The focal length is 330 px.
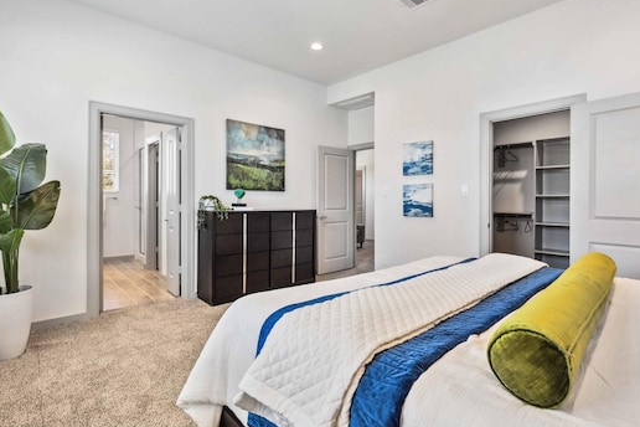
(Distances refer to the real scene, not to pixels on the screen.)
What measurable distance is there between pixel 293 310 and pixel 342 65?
13.3 feet

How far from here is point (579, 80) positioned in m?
2.90

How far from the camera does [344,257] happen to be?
5.63 m

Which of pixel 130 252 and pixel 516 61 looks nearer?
pixel 516 61

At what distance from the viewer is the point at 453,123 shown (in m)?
3.77

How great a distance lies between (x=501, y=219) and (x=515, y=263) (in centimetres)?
319

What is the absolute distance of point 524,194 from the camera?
4.61 m

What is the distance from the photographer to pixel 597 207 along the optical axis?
2.72 m

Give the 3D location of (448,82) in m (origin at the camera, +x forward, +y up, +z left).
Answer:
(3.80, 1.55, -1.53)

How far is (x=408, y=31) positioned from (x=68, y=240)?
159 inches

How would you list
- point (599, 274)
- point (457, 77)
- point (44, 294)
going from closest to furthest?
point (599, 274)
point (44, 294)
point (457, 77)

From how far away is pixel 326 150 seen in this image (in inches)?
208

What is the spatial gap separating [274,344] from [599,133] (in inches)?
125

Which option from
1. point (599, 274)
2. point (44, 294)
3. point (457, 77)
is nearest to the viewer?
point (599, 274)

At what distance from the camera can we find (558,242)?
4.30 metres

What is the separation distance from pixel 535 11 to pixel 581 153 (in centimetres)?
150

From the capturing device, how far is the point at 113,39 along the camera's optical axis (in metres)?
3.32

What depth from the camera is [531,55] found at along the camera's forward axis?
318cm

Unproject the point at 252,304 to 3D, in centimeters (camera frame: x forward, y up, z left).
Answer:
(137, -38, 28)

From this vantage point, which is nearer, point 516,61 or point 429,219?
point 516,61

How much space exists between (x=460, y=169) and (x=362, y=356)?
3.30 metres

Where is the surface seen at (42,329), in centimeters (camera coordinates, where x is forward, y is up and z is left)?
(300, -103, 247)

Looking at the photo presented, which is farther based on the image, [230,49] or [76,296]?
[230,49]
